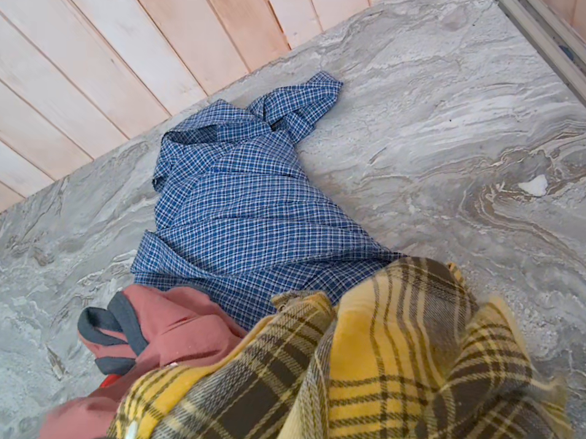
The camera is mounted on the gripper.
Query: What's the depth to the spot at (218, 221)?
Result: about 38 cm
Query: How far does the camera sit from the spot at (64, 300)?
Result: about 52 cm
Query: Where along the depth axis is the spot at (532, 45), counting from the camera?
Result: about 40 cm
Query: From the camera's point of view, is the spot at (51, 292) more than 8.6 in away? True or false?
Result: true
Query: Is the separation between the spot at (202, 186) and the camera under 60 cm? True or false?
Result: true
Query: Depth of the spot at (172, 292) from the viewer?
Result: about 35 cm
